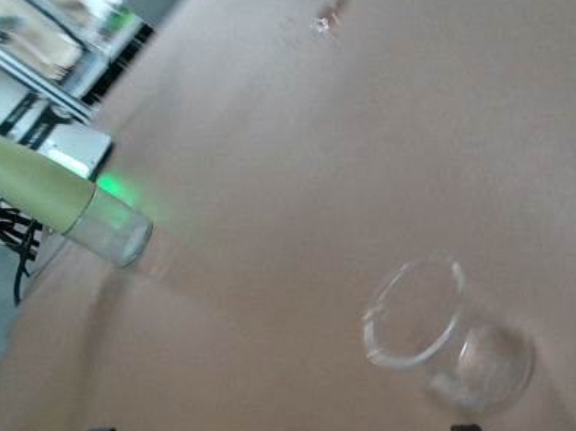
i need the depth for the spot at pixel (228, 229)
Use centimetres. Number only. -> 55.2
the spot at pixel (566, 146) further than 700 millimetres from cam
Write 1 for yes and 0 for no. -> 0
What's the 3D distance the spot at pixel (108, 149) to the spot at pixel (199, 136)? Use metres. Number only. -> 0.551
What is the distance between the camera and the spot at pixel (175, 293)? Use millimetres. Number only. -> 560
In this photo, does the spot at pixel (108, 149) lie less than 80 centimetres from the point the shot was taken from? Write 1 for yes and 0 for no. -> 0
